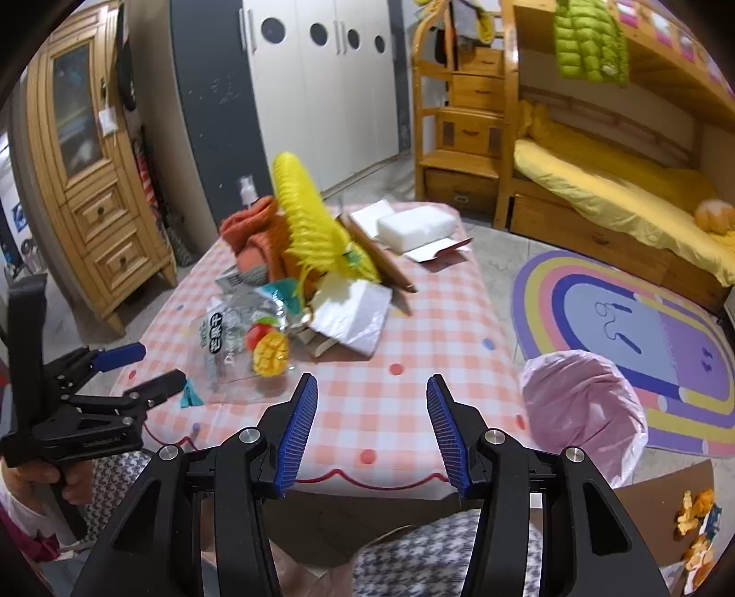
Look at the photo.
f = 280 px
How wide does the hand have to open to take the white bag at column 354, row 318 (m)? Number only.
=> 0.070
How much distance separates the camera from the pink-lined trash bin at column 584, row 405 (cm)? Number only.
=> 40.5
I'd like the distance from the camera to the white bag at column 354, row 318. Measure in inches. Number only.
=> 10.1
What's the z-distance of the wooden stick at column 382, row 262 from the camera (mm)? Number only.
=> 302
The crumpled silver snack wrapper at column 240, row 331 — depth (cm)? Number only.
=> 23.4
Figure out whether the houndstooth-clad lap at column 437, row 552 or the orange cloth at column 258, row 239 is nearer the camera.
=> houndstooth-clad lap
